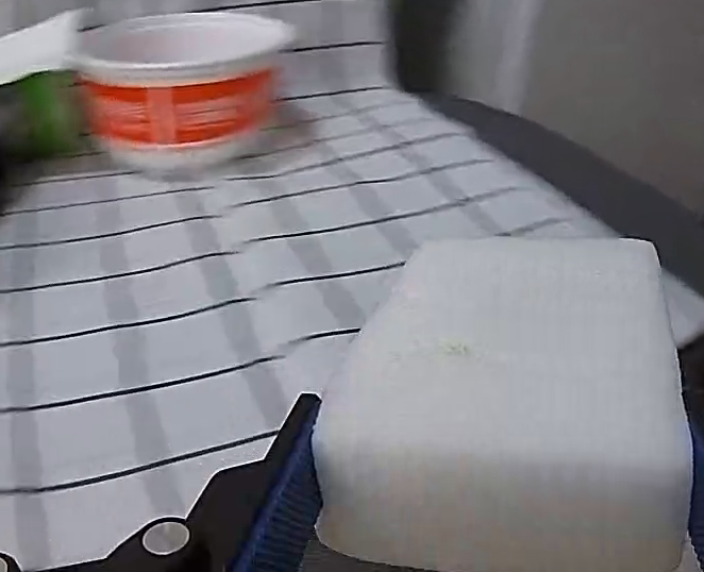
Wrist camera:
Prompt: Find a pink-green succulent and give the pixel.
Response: I don't see a pink-green succulent.

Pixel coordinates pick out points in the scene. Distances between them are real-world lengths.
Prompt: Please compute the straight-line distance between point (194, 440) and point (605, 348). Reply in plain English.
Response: ~15.1 centimetres

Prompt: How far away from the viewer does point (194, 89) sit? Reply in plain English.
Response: Roughly 35.0 centimetres from the viewpoint.

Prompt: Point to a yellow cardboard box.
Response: This image doesn't seem to have a yellow cardboard box in it.

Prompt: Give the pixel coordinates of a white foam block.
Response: (508, 403)

